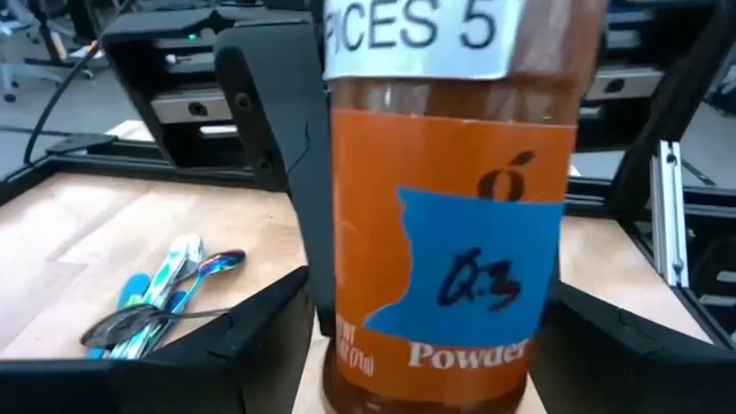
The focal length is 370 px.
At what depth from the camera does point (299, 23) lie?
0.317 ft

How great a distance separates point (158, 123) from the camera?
127 millimetres

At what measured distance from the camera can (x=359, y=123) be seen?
6.0 centimetres

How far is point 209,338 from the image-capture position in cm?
6.4

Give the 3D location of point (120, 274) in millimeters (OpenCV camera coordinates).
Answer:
(-232, 59, 340)

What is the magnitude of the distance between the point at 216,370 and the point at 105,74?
4185 millimetres

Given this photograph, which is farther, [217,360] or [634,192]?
[634,192]

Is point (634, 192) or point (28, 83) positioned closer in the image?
point (634, 192)

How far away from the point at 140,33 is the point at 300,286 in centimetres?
8.6

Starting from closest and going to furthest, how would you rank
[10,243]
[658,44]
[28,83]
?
[658,44] < [10,243] < [28,83]

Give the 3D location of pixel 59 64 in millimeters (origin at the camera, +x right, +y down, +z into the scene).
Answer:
(-2601, -1215, 3072)

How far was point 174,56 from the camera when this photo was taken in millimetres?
118

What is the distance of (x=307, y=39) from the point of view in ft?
0.316

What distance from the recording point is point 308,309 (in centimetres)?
9.6

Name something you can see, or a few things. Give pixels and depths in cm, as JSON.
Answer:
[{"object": "spice jar", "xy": [447, 230], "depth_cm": 5.8}]

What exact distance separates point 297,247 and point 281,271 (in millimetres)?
37

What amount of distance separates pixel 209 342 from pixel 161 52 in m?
0.096

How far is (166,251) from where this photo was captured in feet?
1.212
